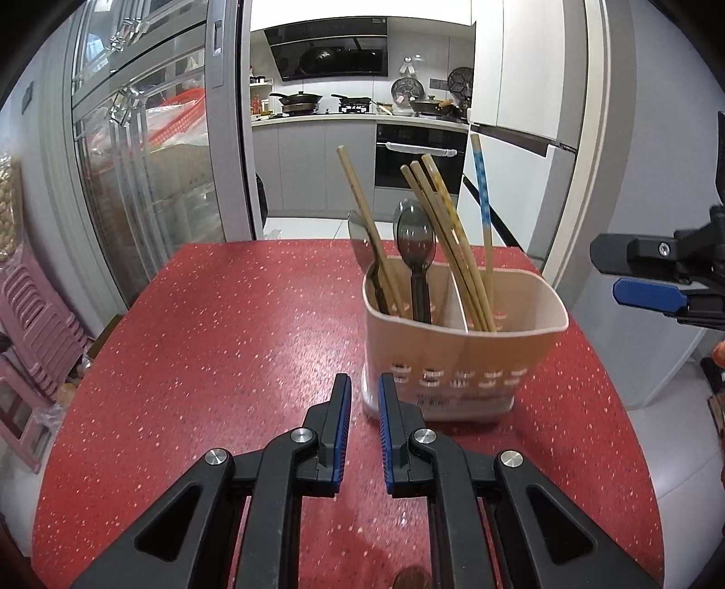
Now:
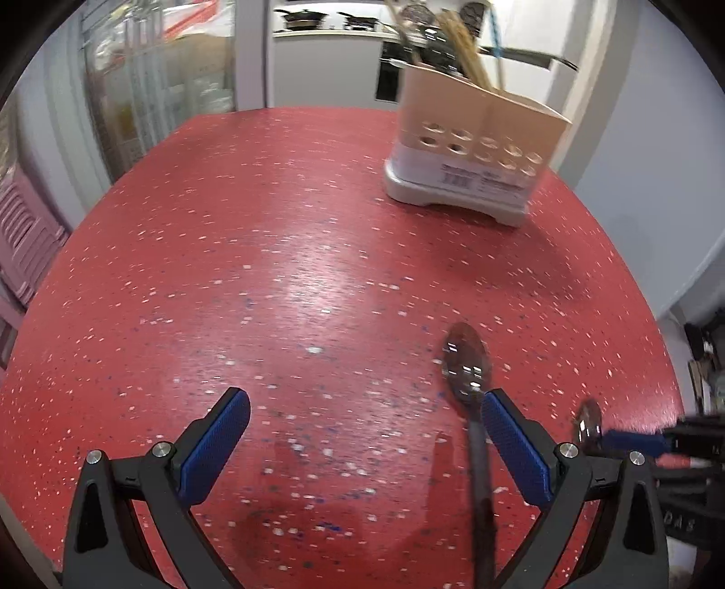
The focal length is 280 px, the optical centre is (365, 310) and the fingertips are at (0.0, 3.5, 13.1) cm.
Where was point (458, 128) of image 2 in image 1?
[429, 367]
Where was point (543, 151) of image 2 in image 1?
[528, 363]
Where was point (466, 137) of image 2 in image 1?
[439, 374]
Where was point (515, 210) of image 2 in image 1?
[499, 410]
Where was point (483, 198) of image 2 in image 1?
[462, 410]
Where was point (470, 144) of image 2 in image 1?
[443, 378]
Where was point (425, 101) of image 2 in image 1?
[391, 346]
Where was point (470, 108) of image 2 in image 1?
[441, 348]
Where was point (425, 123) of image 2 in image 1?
[393, 364]
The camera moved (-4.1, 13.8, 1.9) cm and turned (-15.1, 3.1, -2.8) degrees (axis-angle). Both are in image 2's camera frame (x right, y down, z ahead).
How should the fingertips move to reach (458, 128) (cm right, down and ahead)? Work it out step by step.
Match in image 1: (429, 367)
Lens distortion: too large to triangulate
Depth by eye ≈ 18.3 cm
Right of the camera ≈ 7.5 cm
Down from the camera ≈ -14.7 cm
Offset = (right, down, depth) - fingertips = (7.5, -14.7, 18.3) - (0.0, 3.5, 13.1) = (7.5, -18.2, 5.2) cm
Would closing now pinch that exact spot? no
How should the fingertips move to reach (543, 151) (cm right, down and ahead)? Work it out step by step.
Match in image 1: (528, 363)
Lens distortion: too large to triangulate
Depth by eye ≈ 18.3 cm
Right of the camera ≈ 15.9 cm
Down from the camera ≈ -14.2 cm
Offset = (right, down, depth) - fingertips = (15.9, -14.2, 18.3) - (0.0, 3.5, 13.1) = (15.9, -17.7, 5.2) cm
Would closing now pinch that exact spot? no
